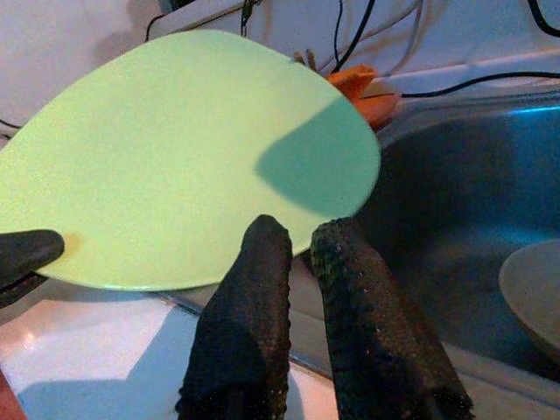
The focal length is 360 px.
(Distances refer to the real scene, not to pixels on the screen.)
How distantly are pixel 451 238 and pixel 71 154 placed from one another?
0.415 m

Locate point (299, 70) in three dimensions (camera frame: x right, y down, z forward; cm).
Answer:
(1.6, -10.8, 27.9)

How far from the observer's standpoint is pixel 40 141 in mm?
242

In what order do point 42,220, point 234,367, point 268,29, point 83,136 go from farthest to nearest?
point 268,29, point 83,136, point 42,220, point 234,367

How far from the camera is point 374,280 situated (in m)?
0.070

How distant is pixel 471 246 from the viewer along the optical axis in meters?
0.424

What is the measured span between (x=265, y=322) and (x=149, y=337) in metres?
0.131

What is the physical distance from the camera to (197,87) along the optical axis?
0.898ft

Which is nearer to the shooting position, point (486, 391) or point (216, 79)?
point (486, 391)

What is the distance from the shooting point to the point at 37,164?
0.230 meters

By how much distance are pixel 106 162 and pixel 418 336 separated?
23.3 cm

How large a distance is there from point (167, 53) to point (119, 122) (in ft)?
0.258

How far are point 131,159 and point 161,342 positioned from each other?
130mm

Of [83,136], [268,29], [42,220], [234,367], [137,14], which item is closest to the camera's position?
[234,367]

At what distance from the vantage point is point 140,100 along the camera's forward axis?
26.9cm

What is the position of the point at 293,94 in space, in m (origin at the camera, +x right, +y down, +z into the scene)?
(0.010, -0.084, 0.267)

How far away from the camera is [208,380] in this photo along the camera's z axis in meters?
0.056

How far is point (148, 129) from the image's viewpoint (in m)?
0.254

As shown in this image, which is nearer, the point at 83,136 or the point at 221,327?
the point at 221,327

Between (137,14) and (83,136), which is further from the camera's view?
(137,14)

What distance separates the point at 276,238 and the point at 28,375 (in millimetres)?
161

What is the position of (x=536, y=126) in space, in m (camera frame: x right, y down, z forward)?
(0.271, -0.082, 0.364)

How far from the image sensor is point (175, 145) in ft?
0.799
